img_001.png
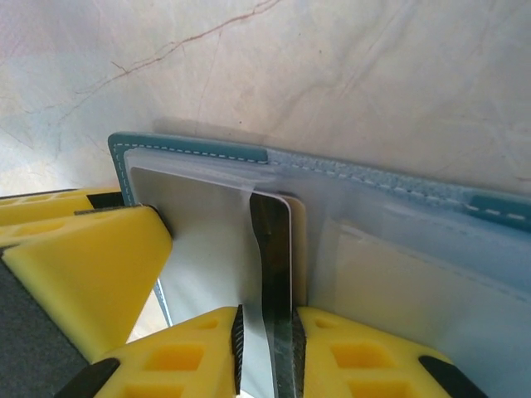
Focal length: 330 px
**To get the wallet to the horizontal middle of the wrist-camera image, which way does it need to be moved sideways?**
left

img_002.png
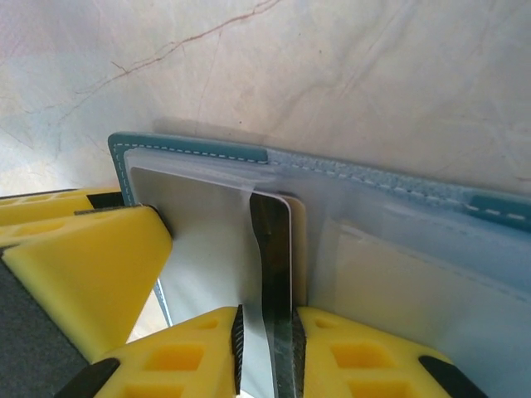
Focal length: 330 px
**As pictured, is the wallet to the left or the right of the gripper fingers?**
right

